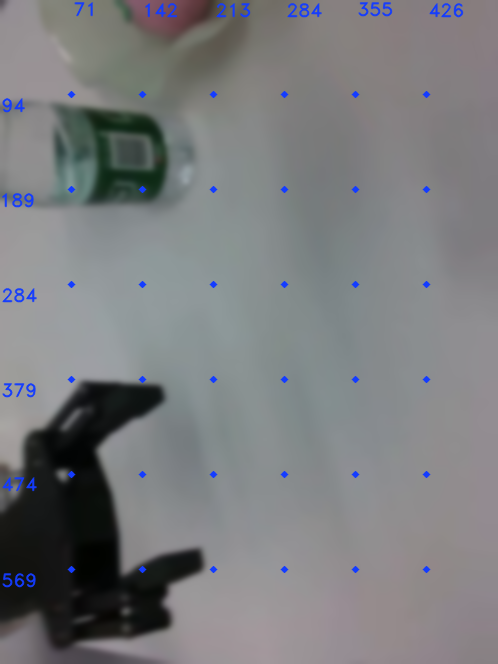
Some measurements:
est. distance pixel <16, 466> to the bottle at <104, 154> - 0.442 m
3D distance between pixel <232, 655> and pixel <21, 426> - 0.328 m
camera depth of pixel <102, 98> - 0.483 m
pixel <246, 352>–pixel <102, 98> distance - 0.229 m
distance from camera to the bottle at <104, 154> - 0.370 m
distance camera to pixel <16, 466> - 0.689 m
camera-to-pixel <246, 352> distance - 0.421 m
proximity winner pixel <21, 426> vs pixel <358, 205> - pixel <358, 205>
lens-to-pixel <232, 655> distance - 0.479 m
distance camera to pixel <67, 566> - 0.288 m
